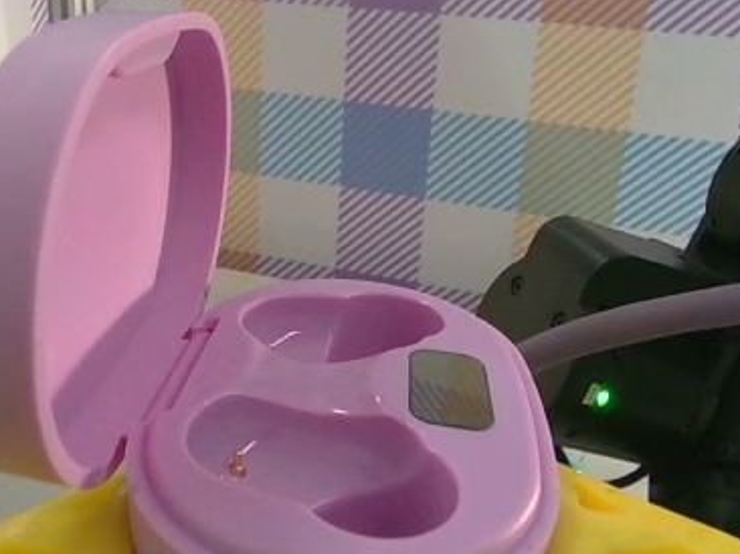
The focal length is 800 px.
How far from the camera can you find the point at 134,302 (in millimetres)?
96

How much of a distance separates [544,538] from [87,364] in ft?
0.158

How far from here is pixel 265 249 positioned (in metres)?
0.848

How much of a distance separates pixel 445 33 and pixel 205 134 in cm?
65.0

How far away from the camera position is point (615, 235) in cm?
25.5

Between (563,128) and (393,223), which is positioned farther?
(393,223)

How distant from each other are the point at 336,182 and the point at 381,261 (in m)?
0.092

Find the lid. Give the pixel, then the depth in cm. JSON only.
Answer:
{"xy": [77, 245], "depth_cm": 7.9}

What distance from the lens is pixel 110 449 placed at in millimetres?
75

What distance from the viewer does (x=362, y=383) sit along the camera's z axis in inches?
3.20

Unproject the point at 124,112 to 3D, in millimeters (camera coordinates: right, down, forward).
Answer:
(-27, -18, 85)

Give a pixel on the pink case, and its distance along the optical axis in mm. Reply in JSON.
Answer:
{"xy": [334, 506], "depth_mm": 67}

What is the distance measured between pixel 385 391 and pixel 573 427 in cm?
17.2

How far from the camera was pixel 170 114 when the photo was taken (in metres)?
0.098

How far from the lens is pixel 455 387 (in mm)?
83

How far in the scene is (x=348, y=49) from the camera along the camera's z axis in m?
0.743

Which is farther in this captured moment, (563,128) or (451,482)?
(563,128)

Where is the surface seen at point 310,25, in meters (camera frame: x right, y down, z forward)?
(-0.057, -0.242, 0.745)

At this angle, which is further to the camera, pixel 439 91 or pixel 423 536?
pixel 439 91
